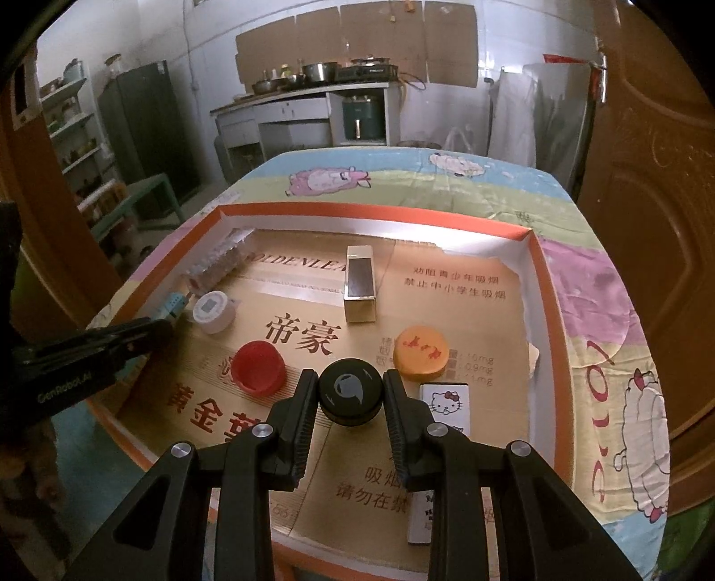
Q: Can the hand, opened 0.3 inches, get around the gold box at 359,284? Answer yes or no.
A: no
Q: Which sits in front relative to the camera, the orange cap at 421,350 or the black round cap at 351,392?
A: the black round cap
Q: I need the actual distance from the Hello Kitty lighter at 442,402 to the gold box at 359,284, not the on-screen one. Roughly is fine.
A: approx. 3 inches
